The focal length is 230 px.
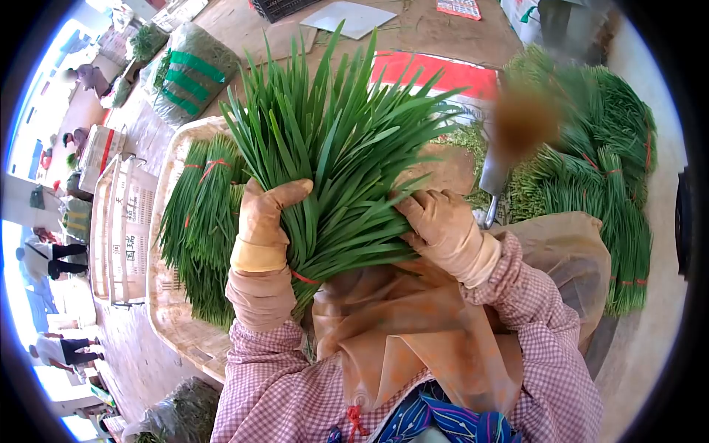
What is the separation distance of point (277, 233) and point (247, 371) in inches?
7.70

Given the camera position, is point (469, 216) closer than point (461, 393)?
No

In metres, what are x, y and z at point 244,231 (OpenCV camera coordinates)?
(-0.108, 0.007, 0.220)

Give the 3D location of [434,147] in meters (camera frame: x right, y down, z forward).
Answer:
(0.294, -0.260, 0.697)

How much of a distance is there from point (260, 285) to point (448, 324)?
25.6 centimetres

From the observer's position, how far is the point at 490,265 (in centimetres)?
22.4

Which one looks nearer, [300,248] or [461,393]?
[461,393]

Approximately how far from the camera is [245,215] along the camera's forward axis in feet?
0.720

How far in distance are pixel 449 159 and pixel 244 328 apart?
2.416ft

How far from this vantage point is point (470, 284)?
0.242 metres

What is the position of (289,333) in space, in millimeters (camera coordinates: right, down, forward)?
(-83, 154, 285)

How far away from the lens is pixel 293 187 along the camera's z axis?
0.723ft

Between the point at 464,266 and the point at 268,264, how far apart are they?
22.6 cm

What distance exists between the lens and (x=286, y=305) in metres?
0.266

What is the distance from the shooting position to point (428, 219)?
23.6 cm

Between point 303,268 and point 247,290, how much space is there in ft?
0.269

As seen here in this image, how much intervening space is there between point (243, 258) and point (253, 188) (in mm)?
77

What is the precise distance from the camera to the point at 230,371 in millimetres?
236

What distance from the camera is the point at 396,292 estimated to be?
332mm

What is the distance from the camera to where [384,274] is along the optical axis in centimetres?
35.2
